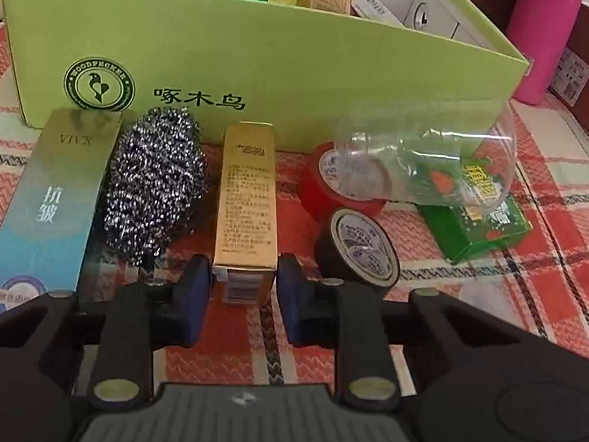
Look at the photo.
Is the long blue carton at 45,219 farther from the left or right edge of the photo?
right
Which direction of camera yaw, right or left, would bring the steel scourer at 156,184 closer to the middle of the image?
left
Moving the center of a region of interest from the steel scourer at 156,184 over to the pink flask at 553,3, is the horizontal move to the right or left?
right
